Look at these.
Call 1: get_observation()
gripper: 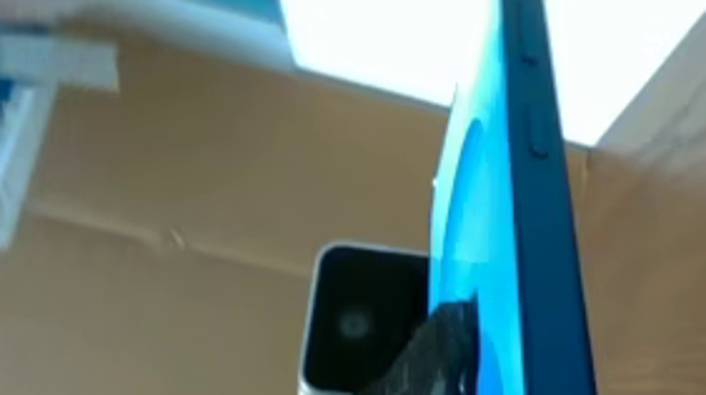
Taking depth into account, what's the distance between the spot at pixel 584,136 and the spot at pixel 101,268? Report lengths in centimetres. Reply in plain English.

Going straight from the spot at pixel 584,136 to the spot at pixel 101,268 covers 53.8 cm.

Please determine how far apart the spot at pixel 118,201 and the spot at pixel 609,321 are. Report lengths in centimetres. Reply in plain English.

Measured point to point, the spot at pixel 118,201 and the spot at pixel 609,321 are 55.7 cm apart.

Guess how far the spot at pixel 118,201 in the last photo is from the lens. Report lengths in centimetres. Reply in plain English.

The spot at pixel 118,201 in the last photo appears at a camera distance of 94.0 cm.

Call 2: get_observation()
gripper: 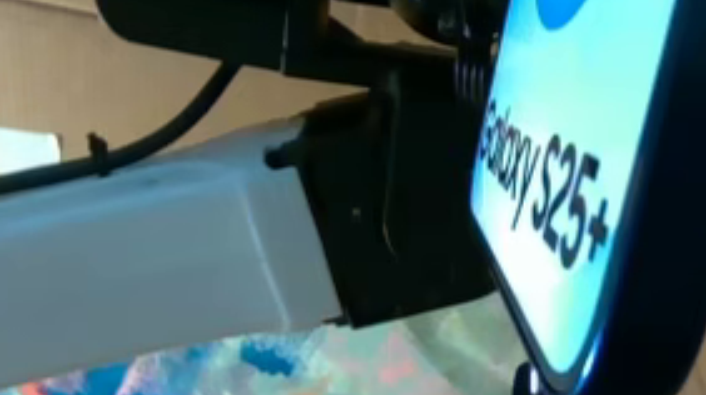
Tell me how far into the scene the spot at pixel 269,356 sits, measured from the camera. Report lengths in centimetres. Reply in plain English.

The camera depth at the spot at pixel 269,356 is 95.8 cm.

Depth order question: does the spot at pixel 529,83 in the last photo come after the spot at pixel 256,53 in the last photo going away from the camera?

no

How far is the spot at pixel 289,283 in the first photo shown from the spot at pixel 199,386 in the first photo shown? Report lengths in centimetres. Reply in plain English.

Straight-line distance, the spot at pixel 289,283 in the first photo shown to the spot at pixel 199,386 in the first photo shown: 14.0 cm.

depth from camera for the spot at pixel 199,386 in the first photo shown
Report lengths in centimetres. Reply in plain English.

Seen from the camera, the spot at pixel 199,386 in the first photo shown lies at a depth of 87.9 cm.

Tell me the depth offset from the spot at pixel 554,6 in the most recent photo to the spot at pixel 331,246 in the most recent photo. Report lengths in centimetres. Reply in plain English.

Relative to the spot at pixel 554,6 in the most recent photo, the spot at pixel 331,246 in the most recent photo is further back by 14.5 cm.

